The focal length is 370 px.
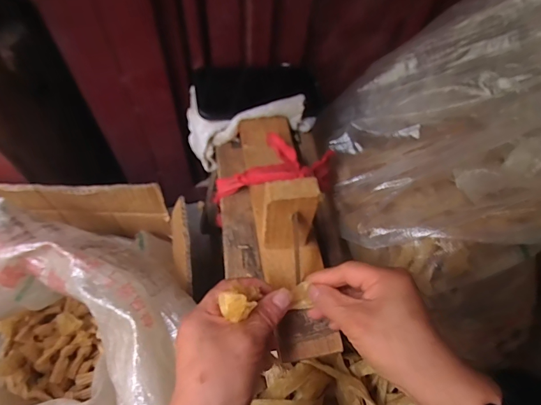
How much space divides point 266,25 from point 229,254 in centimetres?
29.3

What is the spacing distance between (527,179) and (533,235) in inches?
2.84

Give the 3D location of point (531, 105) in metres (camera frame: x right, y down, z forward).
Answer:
(0.318, -0.119, 0.450)

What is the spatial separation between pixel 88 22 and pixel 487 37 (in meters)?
0.44

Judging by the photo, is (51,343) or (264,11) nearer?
(264,11)

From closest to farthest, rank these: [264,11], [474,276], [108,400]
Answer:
[108,400], [474,276], [264,11]

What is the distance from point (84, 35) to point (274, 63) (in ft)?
0.79

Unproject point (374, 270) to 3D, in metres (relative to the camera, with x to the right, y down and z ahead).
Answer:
(0.081, 0.053, 0.288)

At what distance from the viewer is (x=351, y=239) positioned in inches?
16.53

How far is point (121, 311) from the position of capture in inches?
13.86

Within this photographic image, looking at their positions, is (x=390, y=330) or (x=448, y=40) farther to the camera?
(x=448, y=40)

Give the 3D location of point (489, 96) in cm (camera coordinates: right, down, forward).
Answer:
(26.3, -12.7, 44.2)

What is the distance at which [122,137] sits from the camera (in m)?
0.57

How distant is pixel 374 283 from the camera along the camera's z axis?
0.928 ft

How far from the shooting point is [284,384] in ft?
1.64

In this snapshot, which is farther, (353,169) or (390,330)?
(353,169)

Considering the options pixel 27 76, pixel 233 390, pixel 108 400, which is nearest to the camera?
pixel 233 390

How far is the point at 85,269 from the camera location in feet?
1.21

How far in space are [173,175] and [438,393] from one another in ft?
1.81

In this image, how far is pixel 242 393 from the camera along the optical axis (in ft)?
0.81

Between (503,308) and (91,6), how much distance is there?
1.994 feet

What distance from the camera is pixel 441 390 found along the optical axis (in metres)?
0.24

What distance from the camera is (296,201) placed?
0.30m
